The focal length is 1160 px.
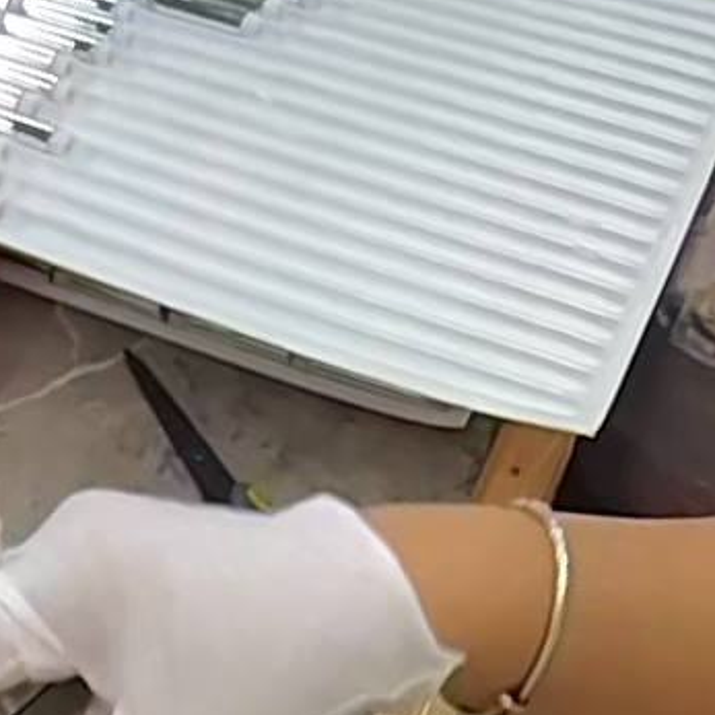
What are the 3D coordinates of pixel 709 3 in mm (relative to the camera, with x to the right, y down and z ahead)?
(179, -182, 621)

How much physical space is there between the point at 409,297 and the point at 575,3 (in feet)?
0.76

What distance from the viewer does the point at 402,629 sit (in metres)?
0.28

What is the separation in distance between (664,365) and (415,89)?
40.3cm

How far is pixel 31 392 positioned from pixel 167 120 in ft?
0.48

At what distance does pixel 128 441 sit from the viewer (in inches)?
20.35

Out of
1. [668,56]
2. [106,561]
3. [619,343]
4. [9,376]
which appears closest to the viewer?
[106,561]

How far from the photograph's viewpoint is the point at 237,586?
0.848 ft

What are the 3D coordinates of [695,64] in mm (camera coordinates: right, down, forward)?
(163, -143, 589)

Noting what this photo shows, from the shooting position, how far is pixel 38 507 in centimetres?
49.7

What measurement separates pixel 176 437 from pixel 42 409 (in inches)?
2.59

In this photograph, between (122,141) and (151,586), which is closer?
(151,586)

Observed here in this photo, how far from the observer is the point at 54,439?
515mm

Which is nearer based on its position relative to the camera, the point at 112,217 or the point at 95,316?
the point at 112,217

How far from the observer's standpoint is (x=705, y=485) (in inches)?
41.08

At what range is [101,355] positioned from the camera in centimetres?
54.7

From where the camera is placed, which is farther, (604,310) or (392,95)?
(392,95)

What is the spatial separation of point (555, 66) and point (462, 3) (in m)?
0.07

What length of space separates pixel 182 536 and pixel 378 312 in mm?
216

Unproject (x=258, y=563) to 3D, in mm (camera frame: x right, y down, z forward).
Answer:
(-23, 47, 265)

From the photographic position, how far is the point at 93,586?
248 mm

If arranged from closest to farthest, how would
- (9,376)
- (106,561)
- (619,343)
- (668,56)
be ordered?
1. (106,561)
2. (619,343)
3. (9,376)
4. (668,56)

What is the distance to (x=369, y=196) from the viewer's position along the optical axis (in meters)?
0.52
